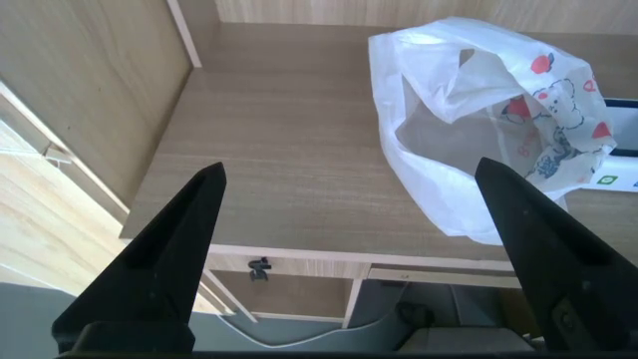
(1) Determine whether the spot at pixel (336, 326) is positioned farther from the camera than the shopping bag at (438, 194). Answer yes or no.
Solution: yes
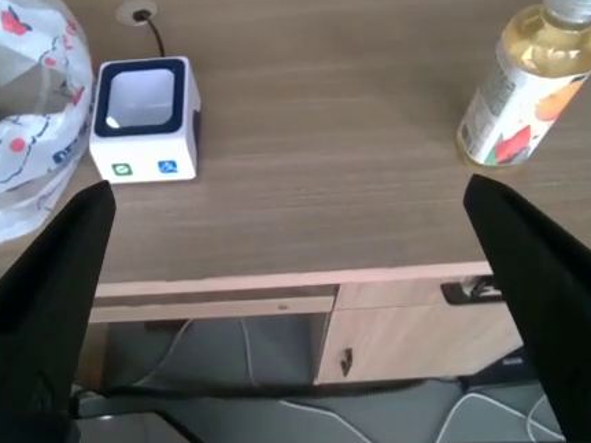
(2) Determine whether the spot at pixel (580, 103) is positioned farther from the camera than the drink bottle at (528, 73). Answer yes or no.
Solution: yes
